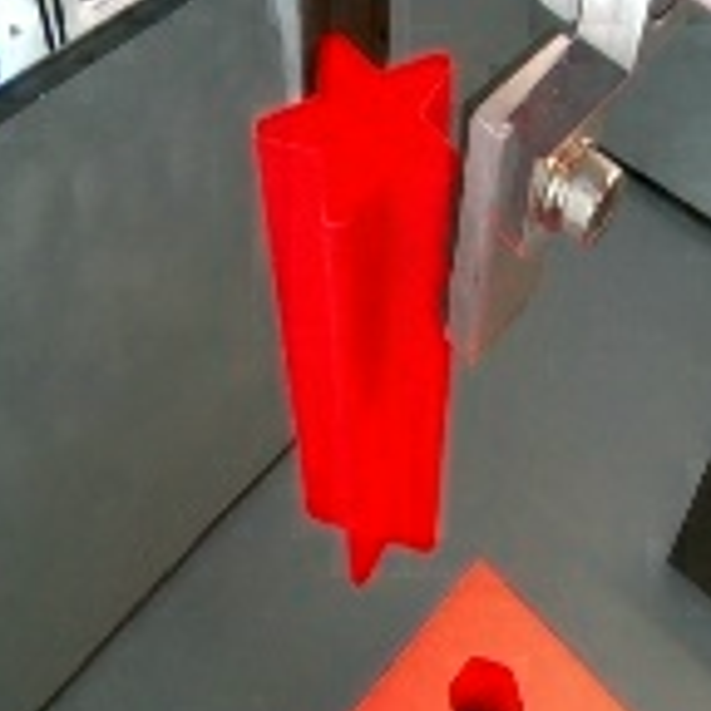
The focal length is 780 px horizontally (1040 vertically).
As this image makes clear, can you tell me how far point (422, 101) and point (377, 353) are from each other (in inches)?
1.40

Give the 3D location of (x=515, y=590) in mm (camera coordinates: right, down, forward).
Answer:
(94, 103, 449)

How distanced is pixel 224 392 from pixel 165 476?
0.052 m

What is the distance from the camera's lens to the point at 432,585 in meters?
0.450

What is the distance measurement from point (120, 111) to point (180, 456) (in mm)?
154

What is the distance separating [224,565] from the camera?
1.507 ft

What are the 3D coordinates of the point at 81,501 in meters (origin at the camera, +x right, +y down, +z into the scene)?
(-0.151, 0.061, 0.425)

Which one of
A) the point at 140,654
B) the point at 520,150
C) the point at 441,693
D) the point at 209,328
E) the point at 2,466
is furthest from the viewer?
the point at 209,328

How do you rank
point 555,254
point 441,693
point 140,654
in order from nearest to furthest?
point 441,693 < point 140,654 < point 555,254

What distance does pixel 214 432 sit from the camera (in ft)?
1.538

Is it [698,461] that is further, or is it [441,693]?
[698,461]

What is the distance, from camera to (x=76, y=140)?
0.433 m

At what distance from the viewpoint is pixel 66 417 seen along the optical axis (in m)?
0.423

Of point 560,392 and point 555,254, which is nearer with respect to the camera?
point 560,392

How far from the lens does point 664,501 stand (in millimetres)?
478

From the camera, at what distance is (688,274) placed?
58.3cm

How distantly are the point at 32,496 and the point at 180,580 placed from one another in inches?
3.65

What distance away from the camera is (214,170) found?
47.6 cm

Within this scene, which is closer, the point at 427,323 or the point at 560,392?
the point at 427,323

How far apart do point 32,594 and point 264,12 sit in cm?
29.8

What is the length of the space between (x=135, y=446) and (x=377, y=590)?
0.153 m

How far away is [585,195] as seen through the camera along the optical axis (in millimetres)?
109

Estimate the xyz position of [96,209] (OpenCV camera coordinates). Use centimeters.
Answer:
(-14.6, -6.1, 43.7)
